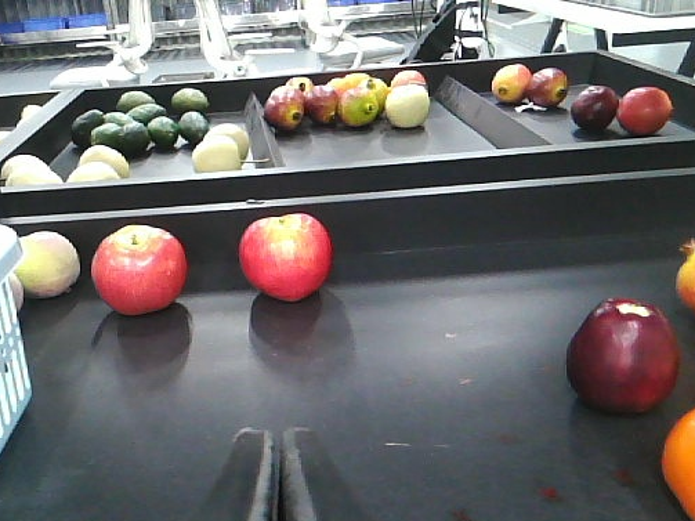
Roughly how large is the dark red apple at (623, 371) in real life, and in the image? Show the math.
True size ≈ 8.5 cm
Opposite edges: (623, 299), (623, 412)
Size in the image = 412 - 299 = 113 px
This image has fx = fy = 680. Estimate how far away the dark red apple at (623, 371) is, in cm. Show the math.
Depth = focal length × true size / size in the image = 680 × 8.5 / 113 = 51.2 cm
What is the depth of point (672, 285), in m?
0.718
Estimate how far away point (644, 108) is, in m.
1.125
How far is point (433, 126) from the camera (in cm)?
134.9
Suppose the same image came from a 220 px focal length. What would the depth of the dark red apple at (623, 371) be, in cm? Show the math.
Depth = focal length × true size / size in the image = 220 × 8.5 / 113 = 16.5 cm
